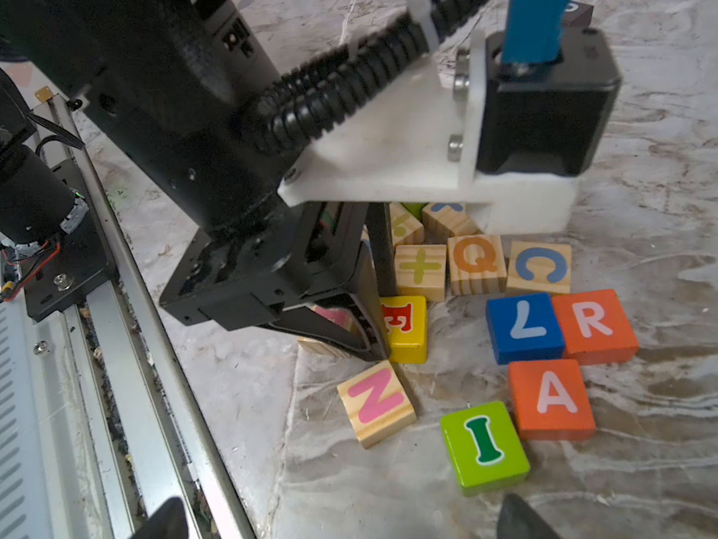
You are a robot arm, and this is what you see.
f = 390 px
### whether the point at x=128, y=348 is farther from the viewer than the point at x=387, y=338
Return a boolean.
true

### is the point at x=167, y=45 further away than 5 cm from cam
Return a boolean.
true

### Let me know whether the point at x=236, y=317 is farther from the camera than 10 cm. Return a boolean.
true

